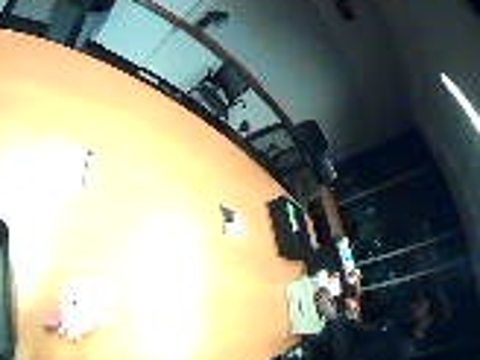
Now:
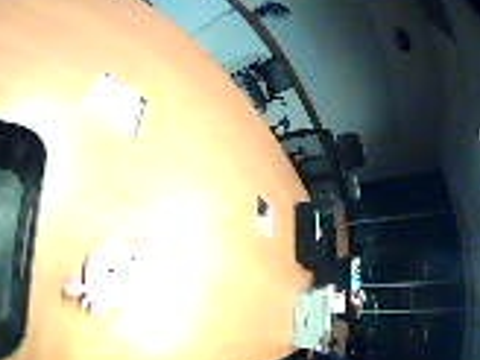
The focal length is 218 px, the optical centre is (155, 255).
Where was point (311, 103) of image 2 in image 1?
[272, 98]
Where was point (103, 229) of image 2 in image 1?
[70, 270]
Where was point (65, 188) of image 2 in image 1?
[34, 244]
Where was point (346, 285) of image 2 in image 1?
[338, 266]
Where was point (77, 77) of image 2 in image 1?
[29, 148]
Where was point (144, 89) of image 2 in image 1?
[90, 141]
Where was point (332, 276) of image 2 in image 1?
[319, 262]
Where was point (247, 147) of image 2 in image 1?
[202, 164]
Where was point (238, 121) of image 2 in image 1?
[189, 141]
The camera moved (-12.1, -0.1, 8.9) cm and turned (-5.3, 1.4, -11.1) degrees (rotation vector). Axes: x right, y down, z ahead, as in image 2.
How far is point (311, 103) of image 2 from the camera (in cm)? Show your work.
Match in image 1: (272, 98)
Lens distortion: too large to triangulate
Depth ≈ 220.8 cm
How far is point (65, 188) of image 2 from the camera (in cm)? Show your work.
Match in image 1: (34, 244)
Lens distortion: too large to triangulate
Depth ≈ 39.4 cm
